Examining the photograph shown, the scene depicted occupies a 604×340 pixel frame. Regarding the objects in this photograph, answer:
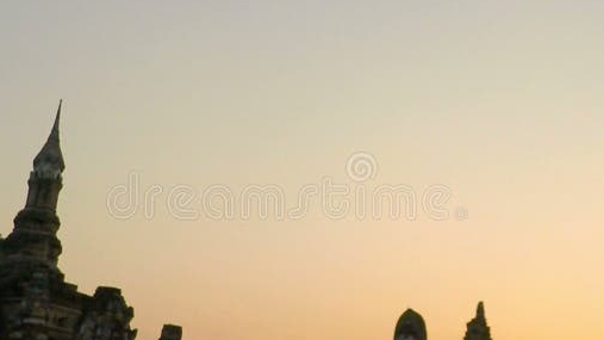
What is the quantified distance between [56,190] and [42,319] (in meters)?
9.23

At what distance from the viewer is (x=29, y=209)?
31.3 meters

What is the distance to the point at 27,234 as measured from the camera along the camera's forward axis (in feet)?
99.6

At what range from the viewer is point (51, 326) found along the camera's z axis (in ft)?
85.0

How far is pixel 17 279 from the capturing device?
2762 cm

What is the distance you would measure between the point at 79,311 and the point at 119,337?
298 cm

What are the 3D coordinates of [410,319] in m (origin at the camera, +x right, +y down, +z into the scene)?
(3.41, 4.68, 26.17)

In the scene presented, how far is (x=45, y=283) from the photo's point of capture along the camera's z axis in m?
25.0

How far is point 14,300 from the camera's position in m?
26.5

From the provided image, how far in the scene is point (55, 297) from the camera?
27.6 m

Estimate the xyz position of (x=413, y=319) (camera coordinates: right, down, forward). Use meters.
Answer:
(3.52, 4.68, 26.17)

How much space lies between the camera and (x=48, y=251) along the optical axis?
100ft

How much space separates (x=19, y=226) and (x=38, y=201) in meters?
1.33

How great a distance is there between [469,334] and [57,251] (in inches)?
744

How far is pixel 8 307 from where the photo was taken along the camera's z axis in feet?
86.5

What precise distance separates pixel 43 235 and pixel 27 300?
6.62 meters

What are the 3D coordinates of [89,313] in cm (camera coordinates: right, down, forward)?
(-666, 449, 2598)
